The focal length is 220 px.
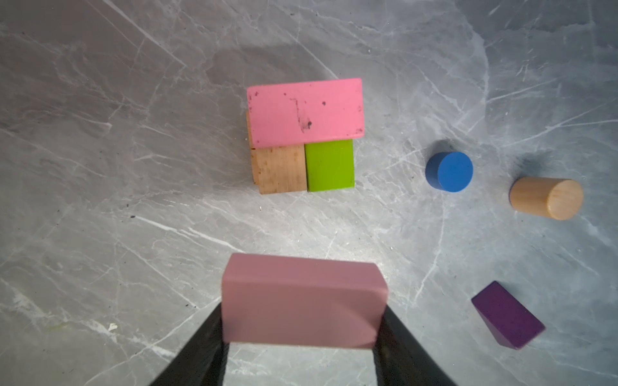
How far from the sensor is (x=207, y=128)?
166 millimetres

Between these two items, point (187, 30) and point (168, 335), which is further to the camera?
point (168, 335)

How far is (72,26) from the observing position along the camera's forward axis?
152mm

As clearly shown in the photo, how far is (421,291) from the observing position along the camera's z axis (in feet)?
0.649

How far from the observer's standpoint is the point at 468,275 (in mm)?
199

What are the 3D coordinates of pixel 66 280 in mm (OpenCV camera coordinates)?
(-188, 69, 173)

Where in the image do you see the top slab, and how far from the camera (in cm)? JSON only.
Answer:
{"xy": [305, 112], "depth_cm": 11.3}

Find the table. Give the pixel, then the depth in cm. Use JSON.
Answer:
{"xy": [100, 166], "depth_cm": 16.4}

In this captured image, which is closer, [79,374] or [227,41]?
[227,41]

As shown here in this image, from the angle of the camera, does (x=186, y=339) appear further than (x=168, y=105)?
Yes

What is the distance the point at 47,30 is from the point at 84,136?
70 mm

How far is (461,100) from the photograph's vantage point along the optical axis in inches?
7.04

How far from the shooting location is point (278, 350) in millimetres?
194

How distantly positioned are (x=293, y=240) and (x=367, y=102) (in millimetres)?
121

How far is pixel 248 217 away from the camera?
0.581 ft

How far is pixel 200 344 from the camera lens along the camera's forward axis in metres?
0.070

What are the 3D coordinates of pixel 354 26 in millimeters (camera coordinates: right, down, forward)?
(41, -117, 166)

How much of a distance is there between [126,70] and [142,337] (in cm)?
20.0

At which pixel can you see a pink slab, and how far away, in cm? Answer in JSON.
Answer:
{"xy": [301, 294], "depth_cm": 7.9}

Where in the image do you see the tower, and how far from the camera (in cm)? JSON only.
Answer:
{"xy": [303, 140], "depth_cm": 11.5}

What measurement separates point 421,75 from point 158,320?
28.8 centimetres
